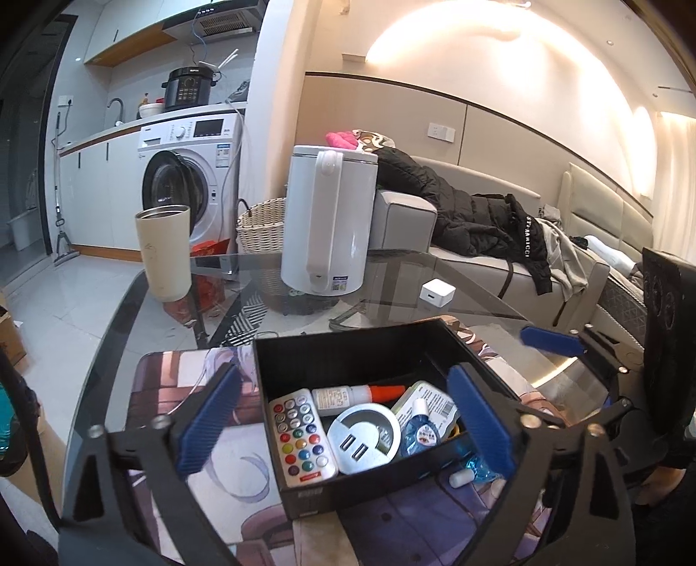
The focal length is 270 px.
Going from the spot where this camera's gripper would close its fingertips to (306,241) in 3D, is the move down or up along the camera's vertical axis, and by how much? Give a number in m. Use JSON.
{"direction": "up", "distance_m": 0.102}

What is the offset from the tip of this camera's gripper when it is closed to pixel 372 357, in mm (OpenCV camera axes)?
(24, 27, 108)

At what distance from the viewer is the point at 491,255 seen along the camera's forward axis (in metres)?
1.048

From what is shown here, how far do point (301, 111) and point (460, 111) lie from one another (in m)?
1.004

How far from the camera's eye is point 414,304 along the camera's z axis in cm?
42.9

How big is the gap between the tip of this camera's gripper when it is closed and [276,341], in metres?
0.083

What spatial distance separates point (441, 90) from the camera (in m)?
1.273

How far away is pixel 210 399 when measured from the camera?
77mm

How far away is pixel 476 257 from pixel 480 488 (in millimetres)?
1003

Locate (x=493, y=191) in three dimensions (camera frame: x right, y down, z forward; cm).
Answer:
(92.5, -61.8, 142.9)

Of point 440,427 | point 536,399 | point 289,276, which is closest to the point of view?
point 440,427

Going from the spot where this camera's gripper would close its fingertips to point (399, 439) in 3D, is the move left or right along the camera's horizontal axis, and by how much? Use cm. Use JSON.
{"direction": "right", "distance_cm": 3.7}

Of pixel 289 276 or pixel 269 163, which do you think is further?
pixel 269 163

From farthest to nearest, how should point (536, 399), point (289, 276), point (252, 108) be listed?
point (252, 108) > point (289, 276) > point (536, 399)

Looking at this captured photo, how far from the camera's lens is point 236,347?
278 millimetres

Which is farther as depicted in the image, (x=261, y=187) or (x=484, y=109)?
(x=484, y=109)

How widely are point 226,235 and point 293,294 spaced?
91.3 centimetres

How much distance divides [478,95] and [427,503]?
6.529 feet

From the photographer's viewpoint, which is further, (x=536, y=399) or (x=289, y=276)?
(x=289, y=276)

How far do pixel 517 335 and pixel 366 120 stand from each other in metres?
1.488

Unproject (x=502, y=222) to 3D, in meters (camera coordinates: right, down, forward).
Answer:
(0.749, -0.322, 1.105)

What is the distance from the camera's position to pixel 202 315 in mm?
321

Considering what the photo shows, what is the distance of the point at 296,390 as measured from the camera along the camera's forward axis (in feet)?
0.731

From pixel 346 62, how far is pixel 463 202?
1151 mm

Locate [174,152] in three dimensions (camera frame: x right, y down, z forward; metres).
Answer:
(-0.733, -0.581, 0.850)

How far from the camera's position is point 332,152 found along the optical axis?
0.930 feet

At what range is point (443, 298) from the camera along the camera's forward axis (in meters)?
0.426
